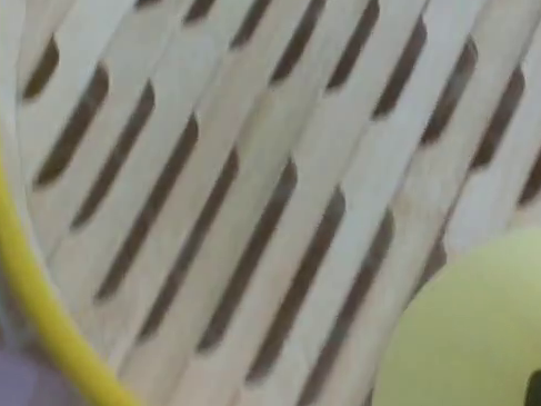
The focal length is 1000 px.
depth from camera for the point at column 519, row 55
267 mm.
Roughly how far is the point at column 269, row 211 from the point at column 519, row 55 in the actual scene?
78 mm.
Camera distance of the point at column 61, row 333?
206 mm.
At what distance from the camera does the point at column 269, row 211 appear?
254 mm.
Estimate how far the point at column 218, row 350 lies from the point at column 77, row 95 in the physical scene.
74 mm.
